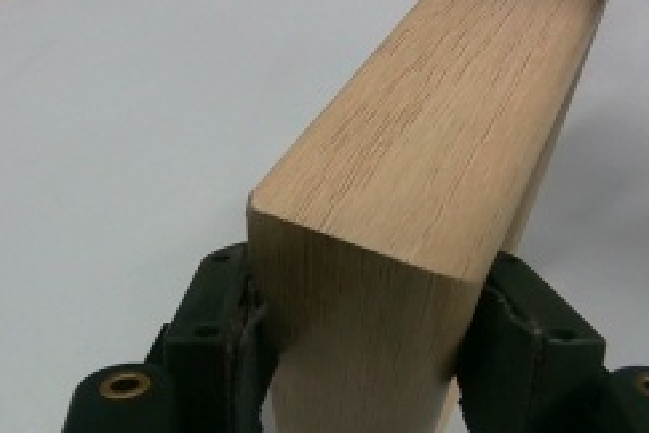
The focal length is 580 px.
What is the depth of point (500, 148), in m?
0.085
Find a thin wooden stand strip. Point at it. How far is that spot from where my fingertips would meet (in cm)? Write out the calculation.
Where the fingertips would meet: at (354, 311), depth ≈ 11.4 cm
Thin wooden stand strip: at (385, 204), depth ≈ 7.6 cm
Ahead = object depth − fingertip depth = 7.6 − 11.4 = -3.8 cm
Right of the fingertips ≈ 0.1 cm
Down from the fingertips ≈ -1.6 cm
Distance = √(ahead² + right² + down²) = √((-3.8)² + 0.1² + (-1.6)²) = 4.1 cm
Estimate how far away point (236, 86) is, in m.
0.293
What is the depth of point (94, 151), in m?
0.260
